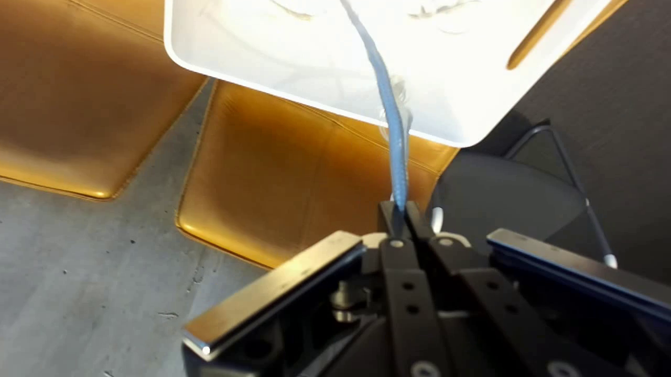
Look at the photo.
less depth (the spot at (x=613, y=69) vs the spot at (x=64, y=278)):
the spot at (x=64, y=278)
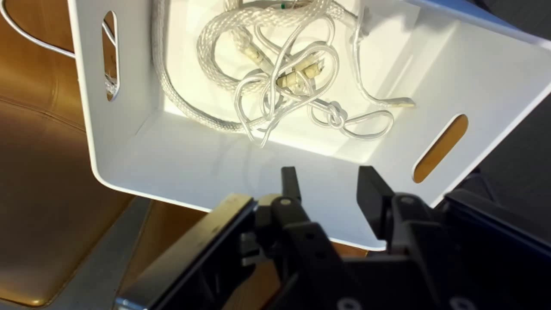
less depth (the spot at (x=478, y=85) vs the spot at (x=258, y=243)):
the spot at (x=258, y=243)
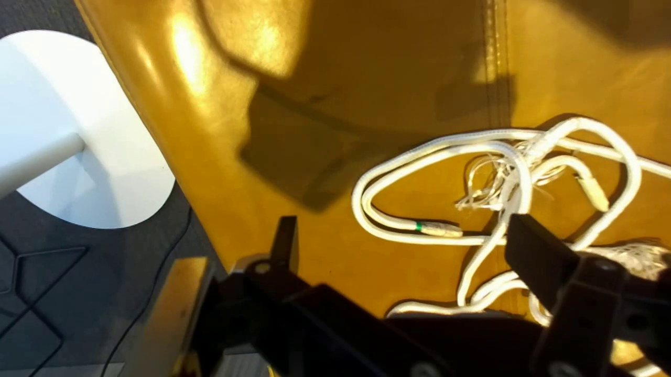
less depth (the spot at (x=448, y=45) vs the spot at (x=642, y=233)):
the spot at (x=448, y=45)
